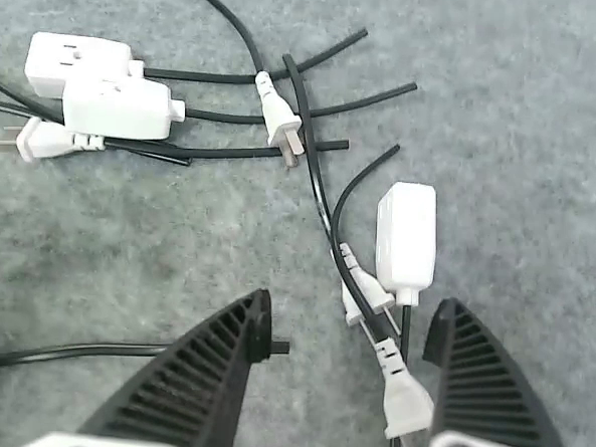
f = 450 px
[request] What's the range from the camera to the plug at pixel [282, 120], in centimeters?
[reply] About 23.2cm
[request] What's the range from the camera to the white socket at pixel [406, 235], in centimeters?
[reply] About 19.7cm
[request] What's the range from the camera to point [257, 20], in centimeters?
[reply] About 28.0cm
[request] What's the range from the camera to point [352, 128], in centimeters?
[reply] About 25.2cm
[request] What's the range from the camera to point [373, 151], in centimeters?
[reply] About 24.7cm
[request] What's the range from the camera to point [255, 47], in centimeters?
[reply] About 26.7cm
